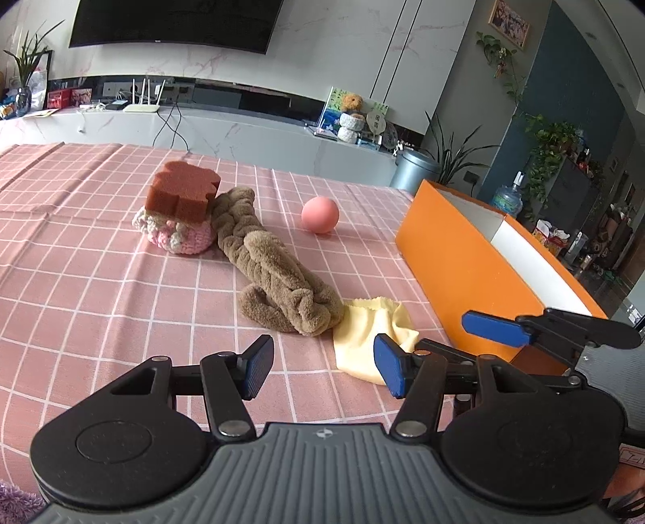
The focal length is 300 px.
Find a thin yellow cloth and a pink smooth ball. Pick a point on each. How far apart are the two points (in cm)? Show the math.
Thin yellow cloth: at (366, 319), depth ~ 25.2 cm
Pink smooth ball: at (321, 213), depth ~ 40.0 cm
Gap across the image ~ 12.2 cm
Depth gap = 40.0 - 25.2 = 14.8 cm
Straight-line distance = sqrt(gap across the image**2 + depth gap**2) = sqrt(12.2**2 + 14.8**2) = 19.2 cm
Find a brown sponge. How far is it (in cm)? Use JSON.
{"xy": [180, 192], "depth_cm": 27.0}
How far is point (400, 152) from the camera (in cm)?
154.8
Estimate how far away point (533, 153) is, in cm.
199.1
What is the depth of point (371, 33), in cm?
133.6
